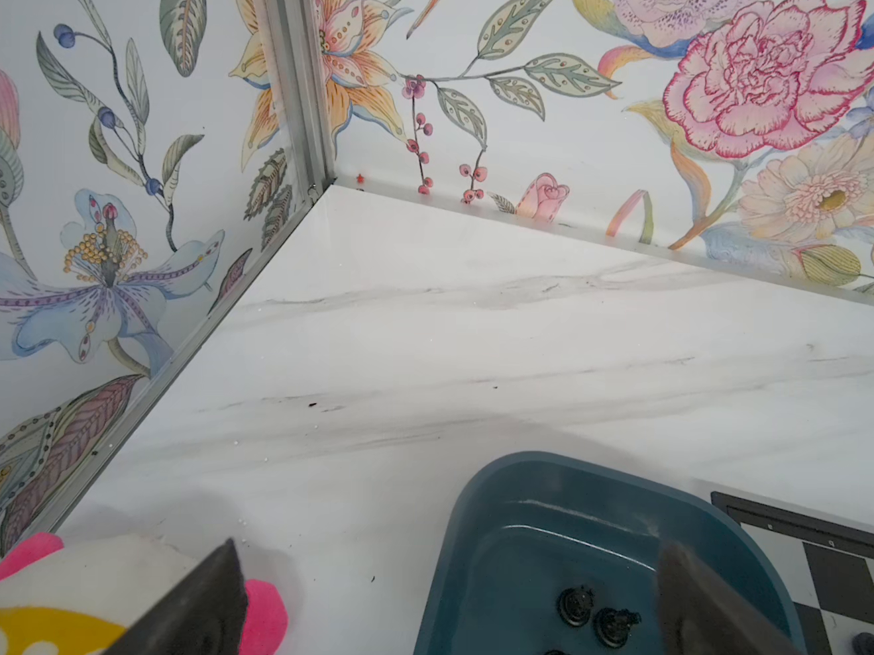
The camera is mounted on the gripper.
### If the black pawn at (x=613, y=621) were pushed sideways toward the image's nearest edge, would it go left or right?
Right

### To guard the black pawn at (x=613, y=621) against a sideways collision with the plush toy at (x=61, y=599), on which side of the black pawn at (x=613, y=621) should a bumper go, right or left?
Left

### To come at the plush toy at (x=61, y=599) from its side facing the gripper, should you approach it from its left or right, in the camera's view?
Right

